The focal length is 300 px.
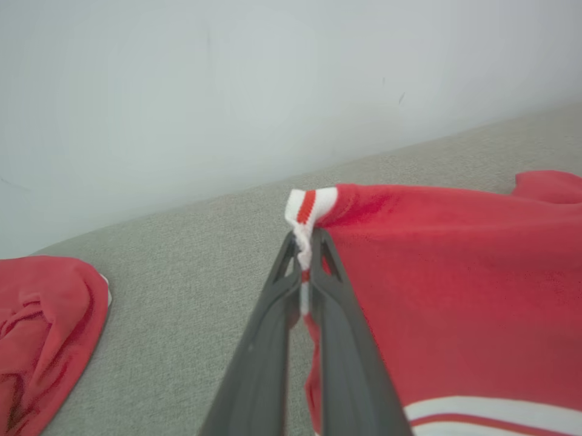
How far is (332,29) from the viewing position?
1.274 ft

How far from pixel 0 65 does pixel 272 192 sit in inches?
13.79

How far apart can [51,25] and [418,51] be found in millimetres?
466

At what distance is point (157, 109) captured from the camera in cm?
40.1

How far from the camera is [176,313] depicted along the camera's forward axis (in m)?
0.215

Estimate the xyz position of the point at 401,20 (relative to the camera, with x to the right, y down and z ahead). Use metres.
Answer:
(0.152, -0.272, 0.398)

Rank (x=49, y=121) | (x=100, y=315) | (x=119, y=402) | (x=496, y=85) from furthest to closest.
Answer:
(x=496, y=85) → (x=49, y=121) → (x=100, y=315) → (x=119, y=402)

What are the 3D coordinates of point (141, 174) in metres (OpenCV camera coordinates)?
(-0.224, -0.066, 0.448)

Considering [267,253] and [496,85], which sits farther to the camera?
[496,85]

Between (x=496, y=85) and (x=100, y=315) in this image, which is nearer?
(x=100, y=315)

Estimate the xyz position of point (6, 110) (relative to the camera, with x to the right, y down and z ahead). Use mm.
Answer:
(-352, -134, 364)

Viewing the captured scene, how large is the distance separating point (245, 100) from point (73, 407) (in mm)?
380

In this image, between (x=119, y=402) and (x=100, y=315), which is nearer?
(x=119, y=402)

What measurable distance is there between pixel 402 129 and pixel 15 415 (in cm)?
55.8

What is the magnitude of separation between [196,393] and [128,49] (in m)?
0.384

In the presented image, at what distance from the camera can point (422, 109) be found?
1.585 feet

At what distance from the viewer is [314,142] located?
0.477 meters

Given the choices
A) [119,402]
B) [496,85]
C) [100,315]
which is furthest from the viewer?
[496,85]

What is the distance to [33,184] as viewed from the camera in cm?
42.3

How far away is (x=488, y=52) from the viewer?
17.64 inches

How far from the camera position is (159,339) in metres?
0.202

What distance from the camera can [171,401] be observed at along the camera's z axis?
0.170m

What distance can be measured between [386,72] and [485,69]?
17.7 cm
